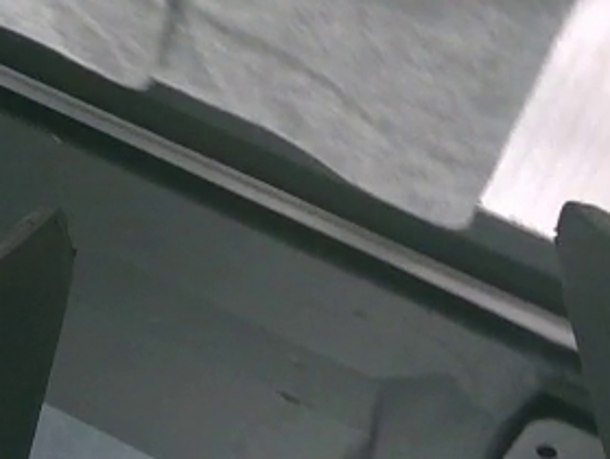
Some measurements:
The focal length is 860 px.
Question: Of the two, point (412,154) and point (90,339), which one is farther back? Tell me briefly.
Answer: point (90,339)

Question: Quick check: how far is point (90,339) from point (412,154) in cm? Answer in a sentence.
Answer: My estimate is 14.5 centimetres.

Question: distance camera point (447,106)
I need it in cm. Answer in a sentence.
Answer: It's 21.8 centimetres away.

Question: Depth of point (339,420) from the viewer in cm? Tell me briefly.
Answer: Roughly 29.8 centimetres.

